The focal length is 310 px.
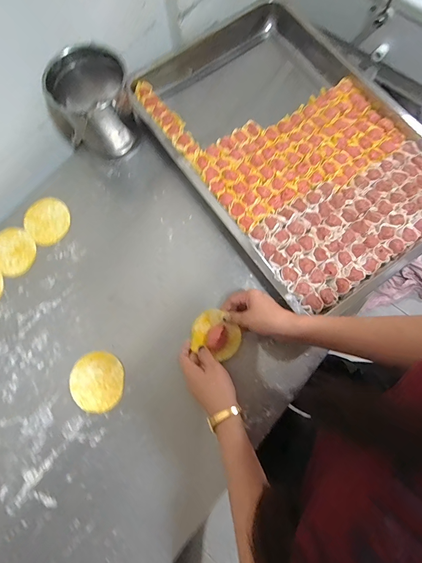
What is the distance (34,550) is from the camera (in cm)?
45.1

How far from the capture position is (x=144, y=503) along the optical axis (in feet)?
1.524

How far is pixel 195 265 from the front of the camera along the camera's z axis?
55.5 cm

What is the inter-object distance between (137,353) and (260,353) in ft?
0.657

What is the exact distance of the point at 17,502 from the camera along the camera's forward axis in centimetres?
46.6

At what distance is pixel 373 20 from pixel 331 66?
0.141 meters

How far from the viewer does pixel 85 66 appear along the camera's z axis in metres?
0.510

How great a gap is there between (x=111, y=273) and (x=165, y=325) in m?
0.133

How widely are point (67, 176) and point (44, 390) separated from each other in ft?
1.308

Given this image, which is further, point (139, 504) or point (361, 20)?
point (361, 20)

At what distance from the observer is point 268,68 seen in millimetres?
667

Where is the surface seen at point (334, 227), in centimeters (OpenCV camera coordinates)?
(20.9, -9.2, 53.1)

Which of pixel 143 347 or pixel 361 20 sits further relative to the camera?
pixel 361 20

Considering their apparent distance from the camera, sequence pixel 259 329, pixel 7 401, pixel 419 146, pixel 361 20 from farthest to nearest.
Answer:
pixel 361 20 → pixel 419 146 → pixel 7 401 → pixel 259 329

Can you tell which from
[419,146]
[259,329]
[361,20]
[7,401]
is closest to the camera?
[259,329]

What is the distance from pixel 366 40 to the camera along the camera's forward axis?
2.217ft

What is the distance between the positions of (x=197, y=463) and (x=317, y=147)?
22.49 inches

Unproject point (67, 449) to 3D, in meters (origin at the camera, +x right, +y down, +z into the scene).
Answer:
(-0.221, 0.258, 0.483)

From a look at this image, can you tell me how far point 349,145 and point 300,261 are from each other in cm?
24.2

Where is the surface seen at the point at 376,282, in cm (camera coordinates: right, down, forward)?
(26.1, 0.2, 49.5)

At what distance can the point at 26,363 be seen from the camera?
51.7 cm

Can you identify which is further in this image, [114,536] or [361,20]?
[361,20]

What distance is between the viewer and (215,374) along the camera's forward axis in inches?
17.05
